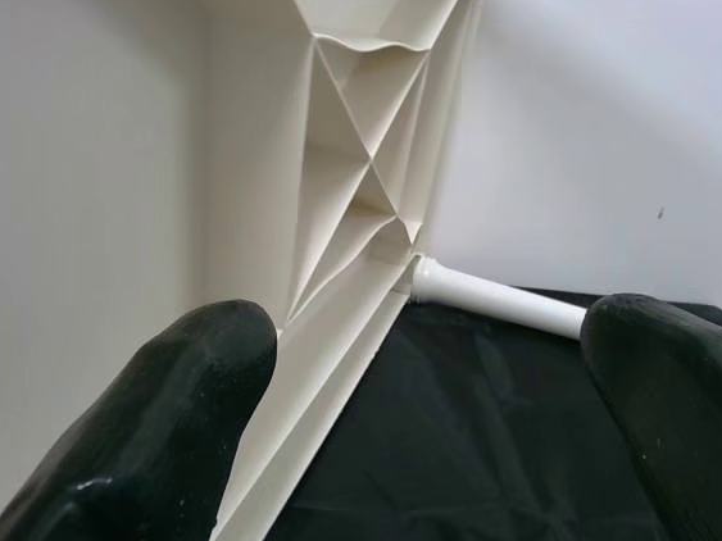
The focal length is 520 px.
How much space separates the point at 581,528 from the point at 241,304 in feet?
1.159

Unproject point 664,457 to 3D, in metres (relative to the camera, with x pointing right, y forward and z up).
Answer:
(0.044, 0.073, -0.027)

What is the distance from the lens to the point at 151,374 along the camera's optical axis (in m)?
0.068

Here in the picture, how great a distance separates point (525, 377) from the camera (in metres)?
0.508

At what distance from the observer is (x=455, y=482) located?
14.71 inches

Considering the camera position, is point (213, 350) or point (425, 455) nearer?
point (213, 350)

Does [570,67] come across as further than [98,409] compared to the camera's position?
Yes

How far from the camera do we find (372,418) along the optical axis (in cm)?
42.4

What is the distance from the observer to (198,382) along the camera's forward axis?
6.9cm

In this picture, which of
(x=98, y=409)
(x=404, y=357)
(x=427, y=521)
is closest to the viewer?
(x=98, y=409)

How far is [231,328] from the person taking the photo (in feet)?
0.278

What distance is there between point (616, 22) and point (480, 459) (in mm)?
450

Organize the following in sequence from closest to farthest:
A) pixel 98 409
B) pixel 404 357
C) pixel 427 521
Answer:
pixel 98 409 < pixel 427 521 < pixel 404 357

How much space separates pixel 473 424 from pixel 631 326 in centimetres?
37.2

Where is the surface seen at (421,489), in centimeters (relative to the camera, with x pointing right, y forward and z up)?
(4.3, 36.4, -15.5)

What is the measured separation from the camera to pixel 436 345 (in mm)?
534

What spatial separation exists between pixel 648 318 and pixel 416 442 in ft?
1.139

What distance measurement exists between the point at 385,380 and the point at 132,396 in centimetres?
42.0

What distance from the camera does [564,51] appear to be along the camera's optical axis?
0.527m

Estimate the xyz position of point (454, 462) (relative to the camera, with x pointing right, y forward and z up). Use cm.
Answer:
(7.2, 39.2, -14.6)

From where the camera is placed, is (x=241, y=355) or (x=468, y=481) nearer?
(x=241, y=355)

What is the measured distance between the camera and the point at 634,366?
0.083 m

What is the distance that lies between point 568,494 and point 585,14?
0.454 metres
